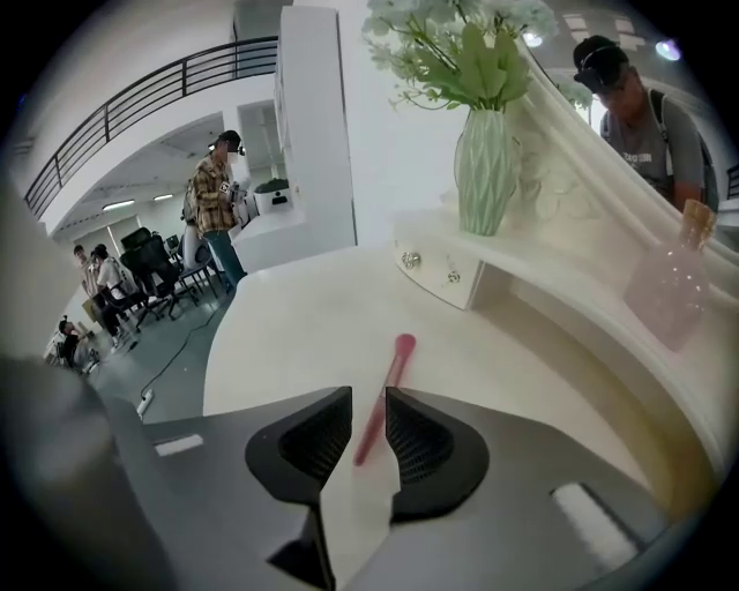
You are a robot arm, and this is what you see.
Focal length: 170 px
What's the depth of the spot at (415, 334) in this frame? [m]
approximately 0.193 m
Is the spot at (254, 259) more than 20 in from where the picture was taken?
yes
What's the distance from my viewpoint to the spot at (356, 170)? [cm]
approximately 65.3 cm
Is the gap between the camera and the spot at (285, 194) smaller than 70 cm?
no
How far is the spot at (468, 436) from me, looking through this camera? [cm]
approximately 5.2 cm
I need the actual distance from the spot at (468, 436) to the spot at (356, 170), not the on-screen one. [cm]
approximately 86.8 cm
